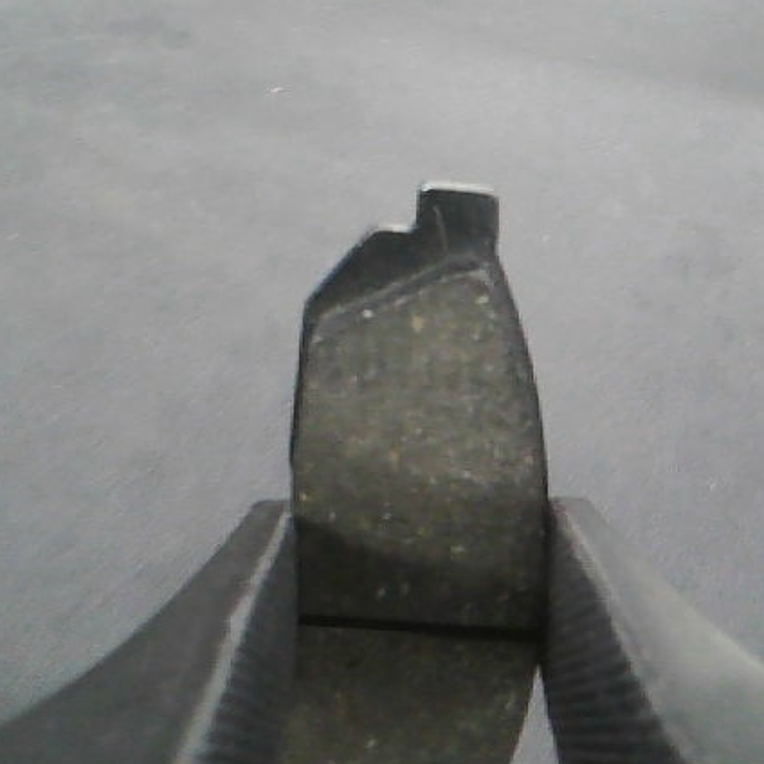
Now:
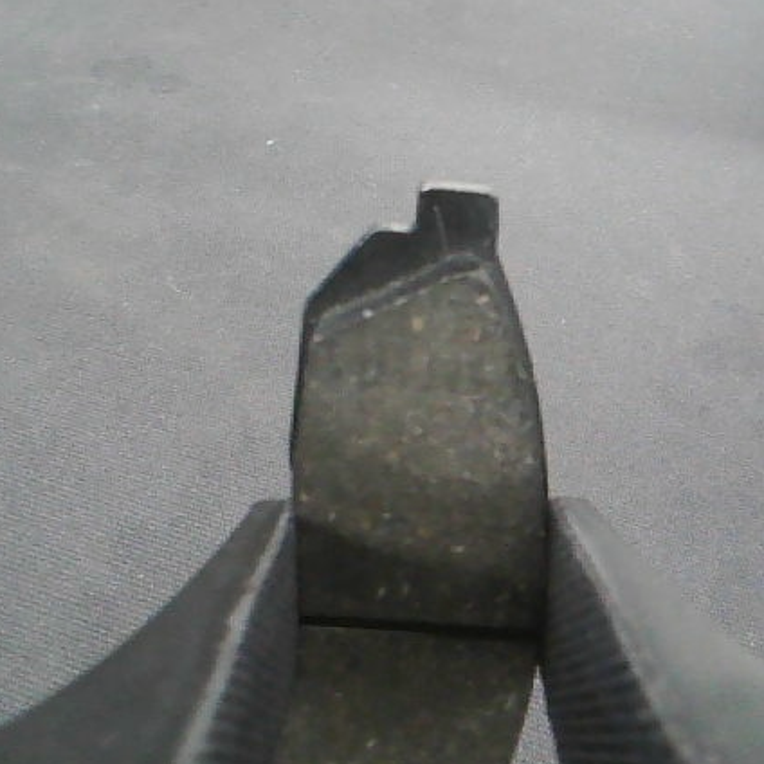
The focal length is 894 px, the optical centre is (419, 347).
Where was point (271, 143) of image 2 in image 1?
[276, 90]
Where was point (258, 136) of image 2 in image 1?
[264, 84]
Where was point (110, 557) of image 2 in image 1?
[158, 423]
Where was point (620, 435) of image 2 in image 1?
[597, 327]
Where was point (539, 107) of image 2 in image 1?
[521, 59]
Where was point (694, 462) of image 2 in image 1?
[662, 348]
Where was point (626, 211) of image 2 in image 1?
[601, 147]
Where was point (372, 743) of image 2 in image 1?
moved
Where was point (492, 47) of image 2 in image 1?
[477, 8]
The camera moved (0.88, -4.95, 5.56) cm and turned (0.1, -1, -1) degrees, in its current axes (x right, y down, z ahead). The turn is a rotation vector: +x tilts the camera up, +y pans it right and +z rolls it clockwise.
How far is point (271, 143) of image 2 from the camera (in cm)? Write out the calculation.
In image 1: (276, 90)
Lens distortion: small
Corrected for the turn = (276, 90) rotated by (-0.1, 1, 1) degrees = (297, 90)
Disparity in y = 90 - 143 = -53 px
Pixels from centre = 90 - 347 = -257 px
Depth = (focal length * move down - pixels from centre * move ahead) / disparity = (894 * (-4.95) - (-257) * 5.56) / (-53) = (-4425.3 - (-1428.92)) / (-53) = -2996.38 / (-53) = 56.5 cm
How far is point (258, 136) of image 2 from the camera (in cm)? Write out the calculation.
In image 1: (264, 84)
Lens distortion: small
Corrected for the turn = (264, 84) rotated by (-0.1, 1, 1) degrees = (285, 84)
Disparity in y = 84 - 136 = -52 px
Pixels from centre = 84 - 347 = -263 px
Depth = (focal length * move down - pixels from centre * move ahead) / disparity = (894 * (-4.95) - (-263) * 5.56) / (-52) = (-4425.3 - (-1462.28)) / (-52) = -2963.02 / (-52) = 57.0 cm
